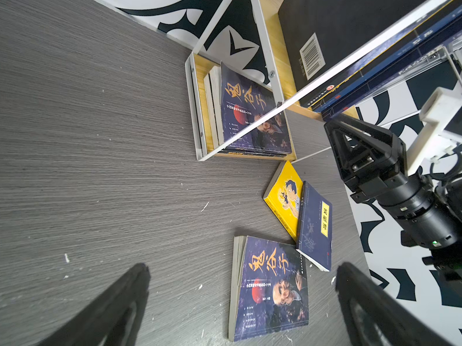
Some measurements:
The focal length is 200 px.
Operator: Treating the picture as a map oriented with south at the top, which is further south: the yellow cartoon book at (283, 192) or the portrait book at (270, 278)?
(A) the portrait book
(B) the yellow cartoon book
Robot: (B) the yellow cartoon book
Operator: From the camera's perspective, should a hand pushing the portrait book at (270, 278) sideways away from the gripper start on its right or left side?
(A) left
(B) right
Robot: (A) left
